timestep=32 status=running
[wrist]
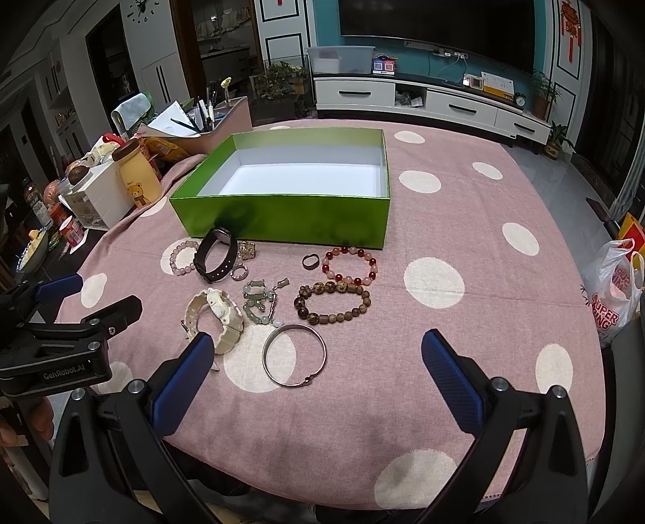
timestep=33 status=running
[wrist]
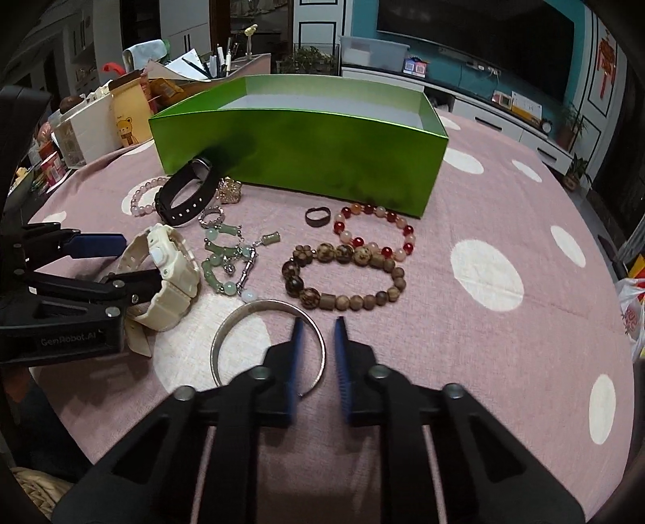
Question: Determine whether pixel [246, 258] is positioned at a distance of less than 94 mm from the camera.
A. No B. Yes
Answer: A. No

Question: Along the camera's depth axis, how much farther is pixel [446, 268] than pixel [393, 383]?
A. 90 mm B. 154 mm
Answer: A. 90 mm

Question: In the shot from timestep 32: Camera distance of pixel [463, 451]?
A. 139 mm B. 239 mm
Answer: A. 139 mm

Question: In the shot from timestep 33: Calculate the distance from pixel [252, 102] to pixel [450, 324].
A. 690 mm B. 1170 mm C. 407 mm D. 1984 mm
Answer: C. 407 mm

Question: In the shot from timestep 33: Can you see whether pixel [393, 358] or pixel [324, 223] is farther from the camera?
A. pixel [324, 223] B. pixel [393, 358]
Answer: A. pixel [324, 223]

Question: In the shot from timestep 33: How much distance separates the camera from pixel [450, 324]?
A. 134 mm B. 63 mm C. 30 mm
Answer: A. 134 mm

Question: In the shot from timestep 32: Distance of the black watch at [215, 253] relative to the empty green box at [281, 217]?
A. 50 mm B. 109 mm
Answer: B. 109 mm

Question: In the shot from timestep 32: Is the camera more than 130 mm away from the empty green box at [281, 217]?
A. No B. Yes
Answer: B. Yes

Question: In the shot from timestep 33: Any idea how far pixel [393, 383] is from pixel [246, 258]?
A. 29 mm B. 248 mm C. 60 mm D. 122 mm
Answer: D. 122 mm

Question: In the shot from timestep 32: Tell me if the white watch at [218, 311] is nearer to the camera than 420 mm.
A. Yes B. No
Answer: A. Yes

